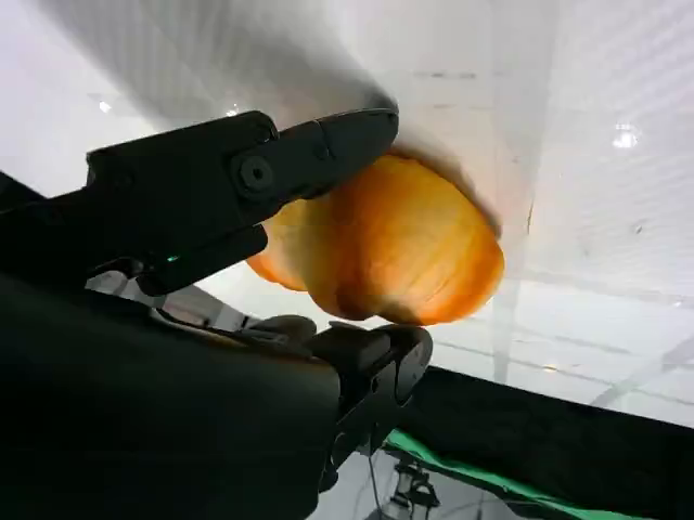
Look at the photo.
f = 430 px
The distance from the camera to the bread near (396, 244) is 5 in.
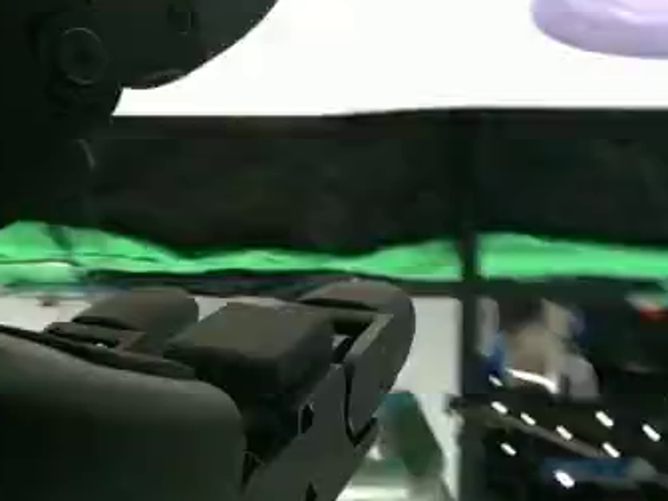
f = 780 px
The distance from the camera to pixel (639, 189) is 37 in.
